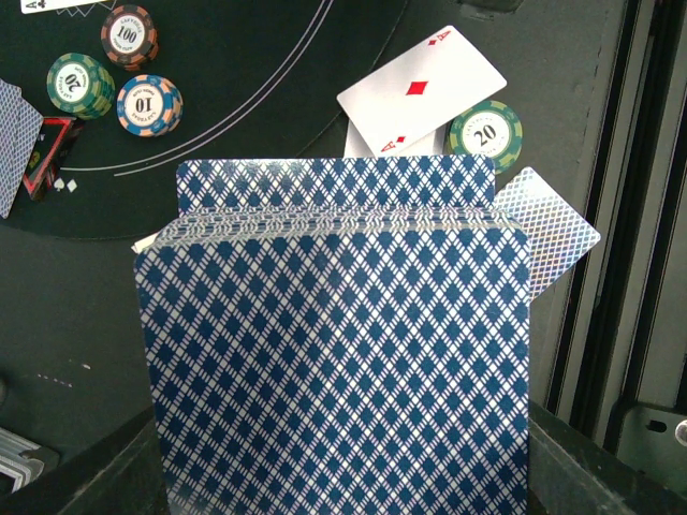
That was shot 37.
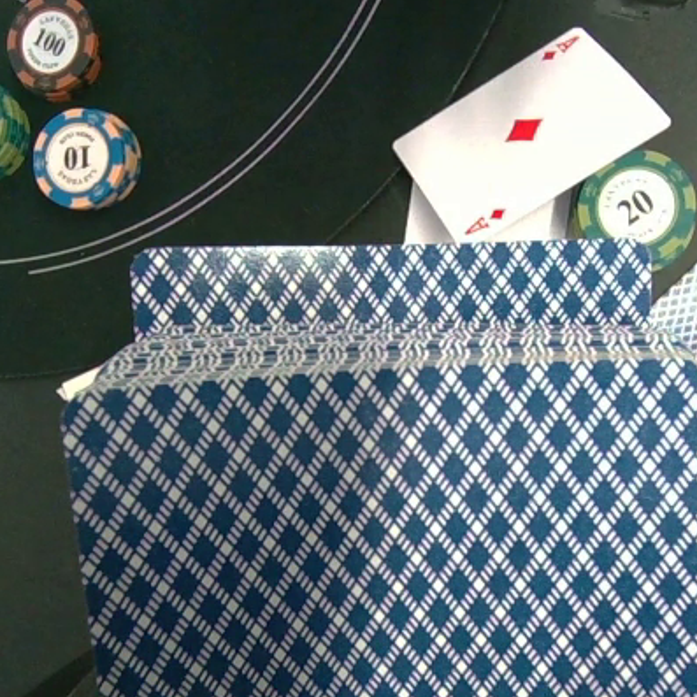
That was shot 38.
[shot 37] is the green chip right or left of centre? Right
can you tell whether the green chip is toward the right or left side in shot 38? Right
